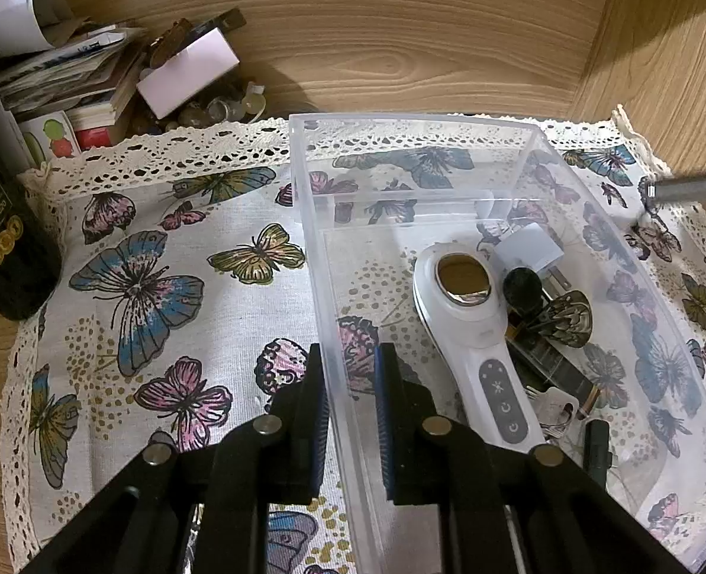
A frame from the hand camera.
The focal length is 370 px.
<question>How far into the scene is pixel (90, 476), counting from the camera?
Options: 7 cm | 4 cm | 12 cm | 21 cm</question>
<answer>12 cm</answer>
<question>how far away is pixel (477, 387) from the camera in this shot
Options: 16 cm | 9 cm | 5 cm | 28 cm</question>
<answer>16 cm</answer>
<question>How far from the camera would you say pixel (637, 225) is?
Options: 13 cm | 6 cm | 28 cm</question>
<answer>28 cm</answer>
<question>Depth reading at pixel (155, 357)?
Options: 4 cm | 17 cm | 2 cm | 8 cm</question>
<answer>17 cm</answer>
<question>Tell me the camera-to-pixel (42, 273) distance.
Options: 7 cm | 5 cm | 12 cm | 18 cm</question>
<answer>18 cm</answer>
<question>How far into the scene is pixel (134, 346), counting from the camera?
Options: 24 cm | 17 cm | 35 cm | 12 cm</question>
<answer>17 cm</answer>
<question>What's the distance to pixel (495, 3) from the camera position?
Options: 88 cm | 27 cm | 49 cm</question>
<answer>27 cm</answer>
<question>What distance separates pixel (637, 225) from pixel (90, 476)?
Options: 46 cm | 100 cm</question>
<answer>46 cm</answer>
